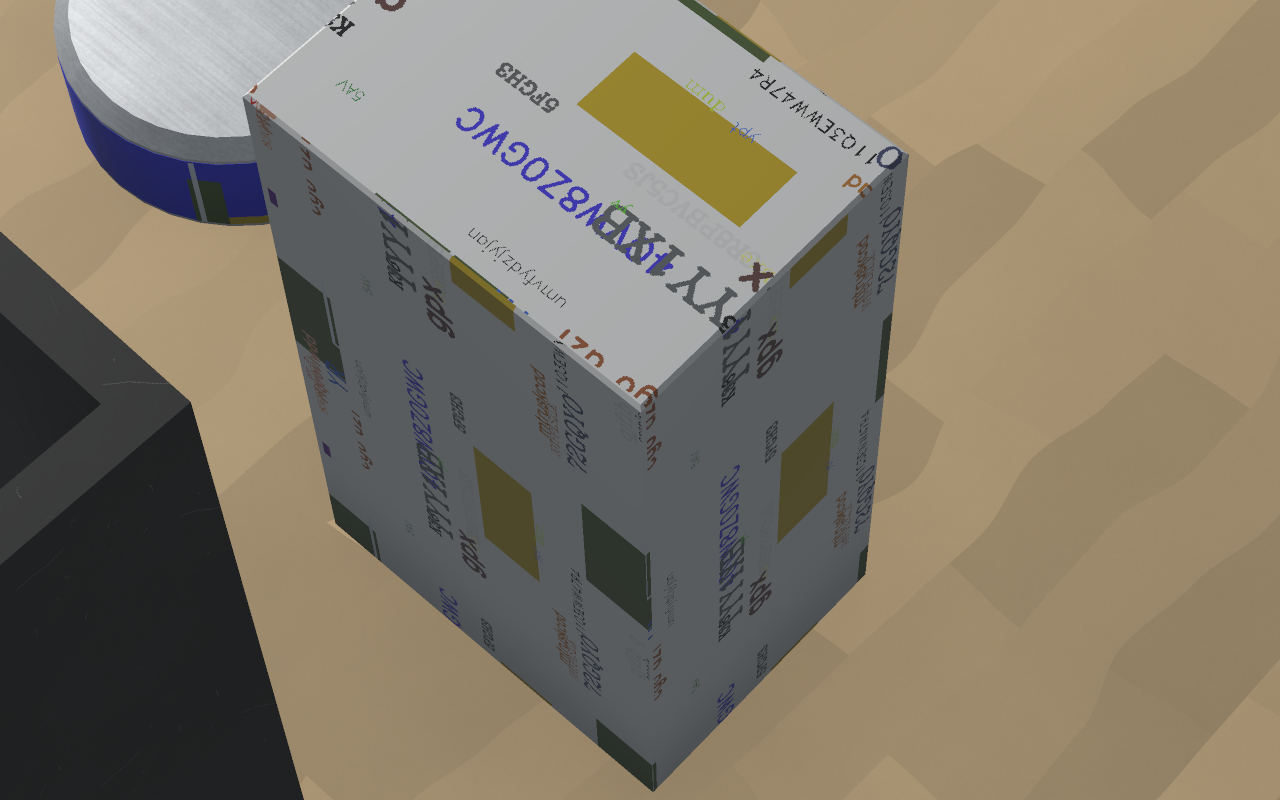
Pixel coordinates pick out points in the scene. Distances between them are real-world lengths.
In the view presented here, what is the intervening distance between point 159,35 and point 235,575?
0.794 ft

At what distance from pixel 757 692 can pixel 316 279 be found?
148mm

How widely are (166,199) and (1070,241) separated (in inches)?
8.26

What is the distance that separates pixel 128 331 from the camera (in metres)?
0.735

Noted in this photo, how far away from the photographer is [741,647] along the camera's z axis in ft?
2.170

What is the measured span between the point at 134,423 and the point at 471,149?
0.353 ft

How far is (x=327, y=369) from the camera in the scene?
63.7 cm

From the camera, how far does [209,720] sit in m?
0.552

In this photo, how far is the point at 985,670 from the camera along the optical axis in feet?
2.264

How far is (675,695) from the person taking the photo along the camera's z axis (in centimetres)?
64.6

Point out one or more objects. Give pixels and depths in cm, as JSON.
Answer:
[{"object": "box", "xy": [589, 337], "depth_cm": 53.8}]

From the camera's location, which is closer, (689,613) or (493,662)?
(689,613)

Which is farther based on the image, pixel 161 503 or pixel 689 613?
pixel 689 613

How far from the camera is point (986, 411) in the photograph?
72.1 centimetres

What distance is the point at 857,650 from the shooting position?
2.273 ft

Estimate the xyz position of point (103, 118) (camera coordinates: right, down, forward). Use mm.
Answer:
(-122, -64, 726)

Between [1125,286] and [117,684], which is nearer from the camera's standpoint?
[117,684]

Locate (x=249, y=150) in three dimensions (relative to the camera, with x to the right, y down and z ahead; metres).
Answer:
(-0.088, -0.056, 0.719)
